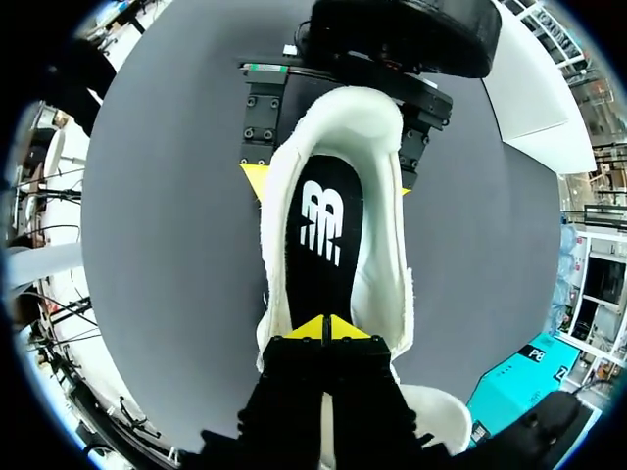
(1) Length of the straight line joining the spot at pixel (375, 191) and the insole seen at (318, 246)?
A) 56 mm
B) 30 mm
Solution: A
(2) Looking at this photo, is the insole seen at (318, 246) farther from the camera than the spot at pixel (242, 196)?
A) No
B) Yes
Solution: A
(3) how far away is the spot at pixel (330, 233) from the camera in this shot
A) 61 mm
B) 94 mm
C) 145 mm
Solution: C
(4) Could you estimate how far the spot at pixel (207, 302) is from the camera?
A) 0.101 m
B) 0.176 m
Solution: B
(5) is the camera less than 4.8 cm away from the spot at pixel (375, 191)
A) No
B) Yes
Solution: A
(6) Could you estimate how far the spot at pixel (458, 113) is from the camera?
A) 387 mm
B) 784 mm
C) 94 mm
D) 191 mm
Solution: D
